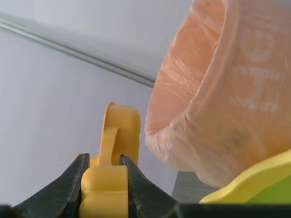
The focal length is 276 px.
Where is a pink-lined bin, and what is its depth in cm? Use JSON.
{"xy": [238, 83], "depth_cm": 29.8}
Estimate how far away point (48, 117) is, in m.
0.912
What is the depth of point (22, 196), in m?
0.851
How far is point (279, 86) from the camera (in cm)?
29.7
